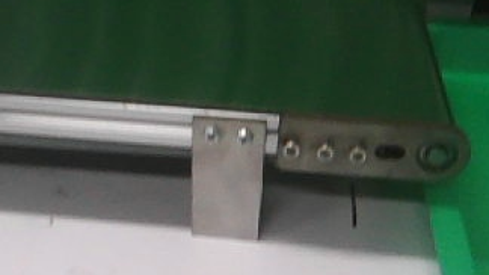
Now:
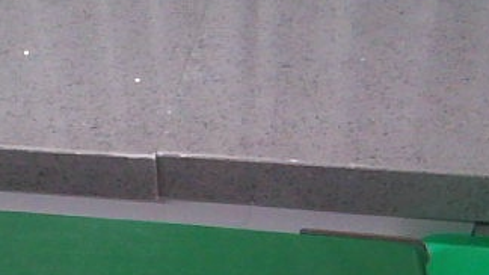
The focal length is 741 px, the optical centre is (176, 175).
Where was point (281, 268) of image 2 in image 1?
[269, 7]
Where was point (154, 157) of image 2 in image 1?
out of view
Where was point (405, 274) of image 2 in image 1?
[403, 12]
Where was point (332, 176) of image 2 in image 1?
out of view
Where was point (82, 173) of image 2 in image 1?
out of view
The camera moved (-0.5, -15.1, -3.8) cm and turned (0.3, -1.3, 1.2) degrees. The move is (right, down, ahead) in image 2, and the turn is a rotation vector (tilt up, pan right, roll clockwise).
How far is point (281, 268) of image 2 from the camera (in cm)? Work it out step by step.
Same point in image 1: (269, 7)
Lens distortion: small
With the camera's turn undone = (269, 7) rotated by (-0.3, 1.3, -1.2) degrees = (282, 8)
Parallax in y = 8 - 268 = -260 px
Pixels from centre = 8 - 175 = -167 px
Depth = (focal length · move down - pixels from centre · move ahead) / parallax = (741 · (-15.1) - (-167) · (-3.8)) / (-260) = (-11189.1 - 634.6) / (-260) = -11823.7 / (-260) = 45.5 cm
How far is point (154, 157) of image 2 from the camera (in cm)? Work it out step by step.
Same point in image 1: out of view, so can't triangulate
Estimated depth ≈ 52.3 cm
